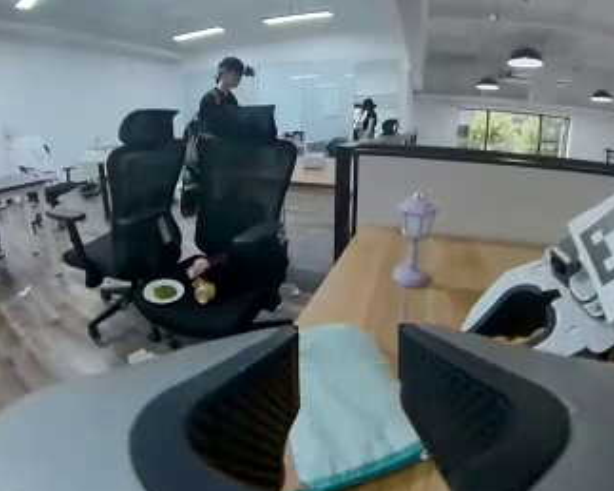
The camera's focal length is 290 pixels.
Is the point at (339, 394) nearer to the camera than the point at (441, 303), or the other way round?
Answer: The point at (339, 394)
Is the point at (333, 286) nearer to the camera than the point at (326, 335), or the other way round?
Answer: The point at (326, 335)
Is the point at (257, 132) nearer to the camera than the point at (398, 39), or the other way round?
Answer: The point at (257, 132)
Depth reading at the point at (99, 227)?
Answer: 3164 mm
Calculate the distance from the point at (441, 303) to the point at (333, 286).
Answer: 220 mm
